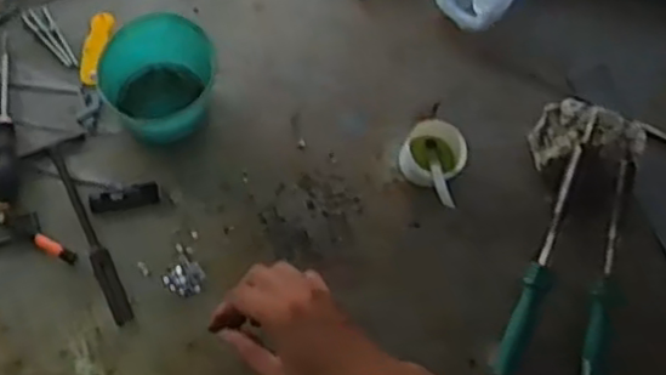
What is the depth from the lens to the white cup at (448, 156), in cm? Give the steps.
Edges: (397, 157), (468, 157)
Physical size across the line of sight ~ 8.1 cm
Size in pixels = 468 - 397 = 71 px
Focal length ~ 790 px
Distance = focal length * physical size / size in pixels = 790 * 8.1 / 71 = 90.1 cm
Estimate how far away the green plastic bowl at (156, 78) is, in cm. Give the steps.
Edges: (159, 12), (158, 145)
Physical size across the line of sight ~ 15.4 cm
Size in pixels = sqrt((159 - 158)**2 + (145 - 12)**2) = 133 px
Distance = focal length * physical size / size in pixels = 790 * 15.4 / 133 = 91.5 cm
